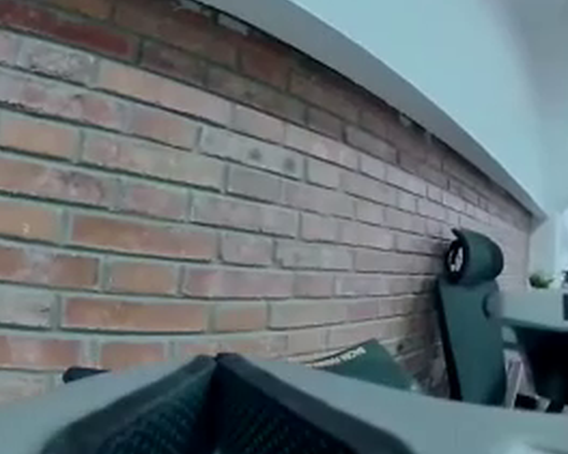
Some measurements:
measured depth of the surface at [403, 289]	36 inches.
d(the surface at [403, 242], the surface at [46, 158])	34 inches.
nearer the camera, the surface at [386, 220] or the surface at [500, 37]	The surface at [386, 220].
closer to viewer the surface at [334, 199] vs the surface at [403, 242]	The surface at [334, 199].
